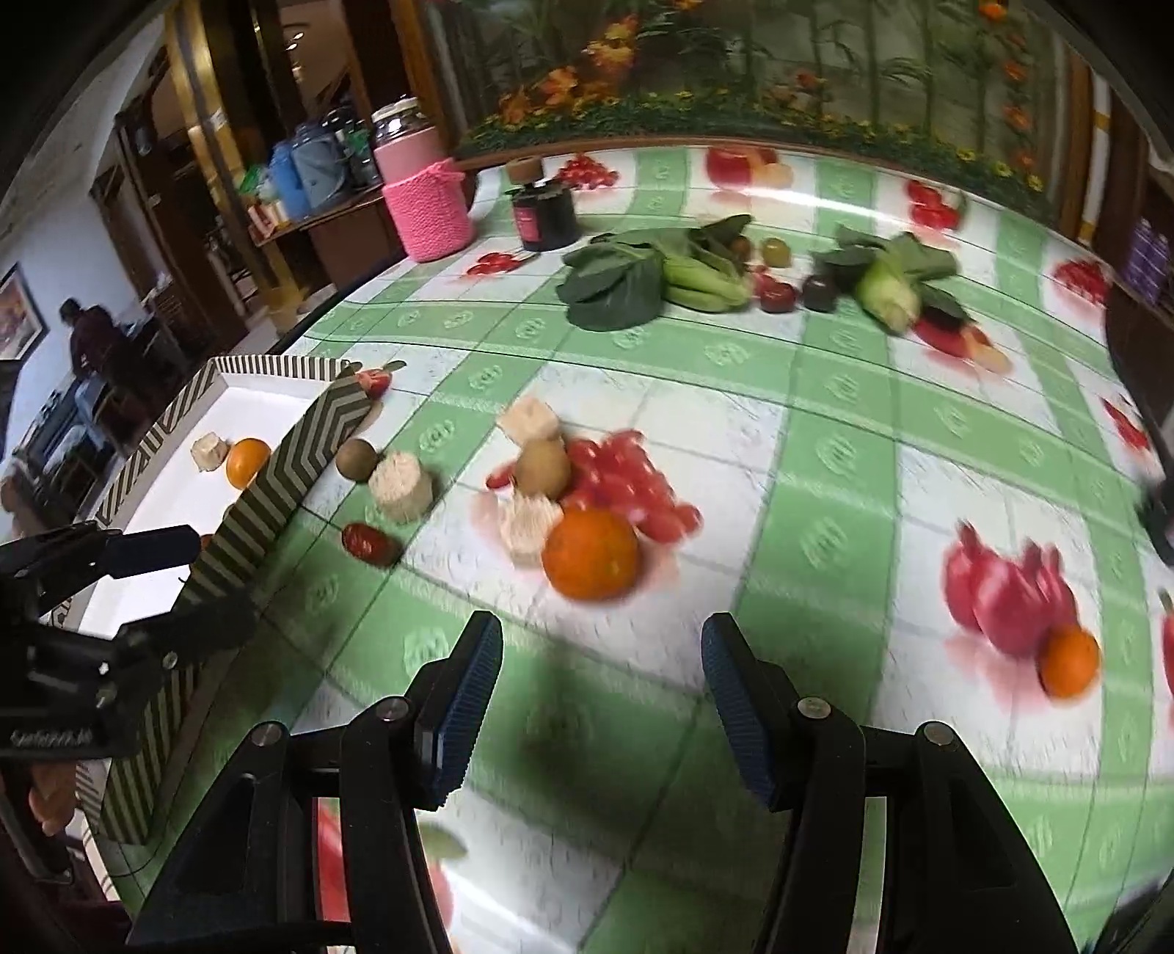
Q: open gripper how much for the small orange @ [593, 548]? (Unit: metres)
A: About 0.032 metres across.
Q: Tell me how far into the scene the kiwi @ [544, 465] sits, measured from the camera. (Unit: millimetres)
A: 175 millimetres, roughly.
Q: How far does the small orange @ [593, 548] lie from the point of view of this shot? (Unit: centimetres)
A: Close to 14.0 centimetres.
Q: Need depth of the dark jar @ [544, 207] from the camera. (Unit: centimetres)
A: 32.9 centimetres, roughly.
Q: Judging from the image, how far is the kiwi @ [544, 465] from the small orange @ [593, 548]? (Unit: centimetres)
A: It comes to 4.9 centimetres.
